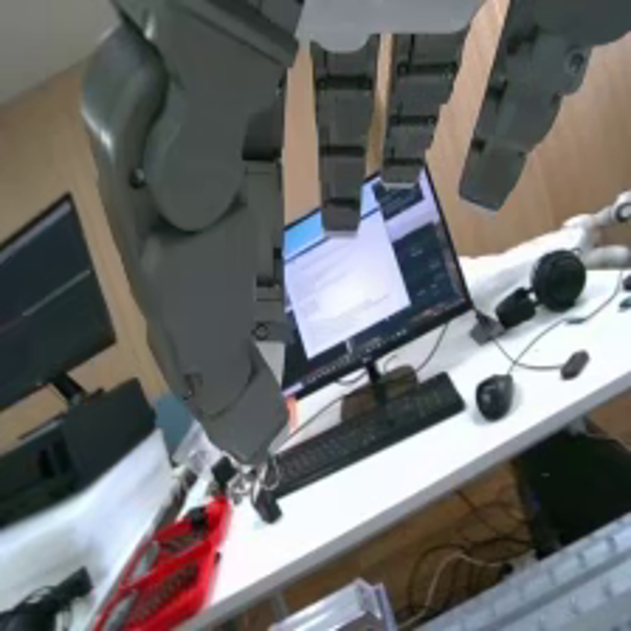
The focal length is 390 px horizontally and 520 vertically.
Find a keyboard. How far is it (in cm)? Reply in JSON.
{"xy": [435, 398], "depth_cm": 79.3}
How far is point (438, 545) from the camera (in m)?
1.640
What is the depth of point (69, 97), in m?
2.545
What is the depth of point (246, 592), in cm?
58.7
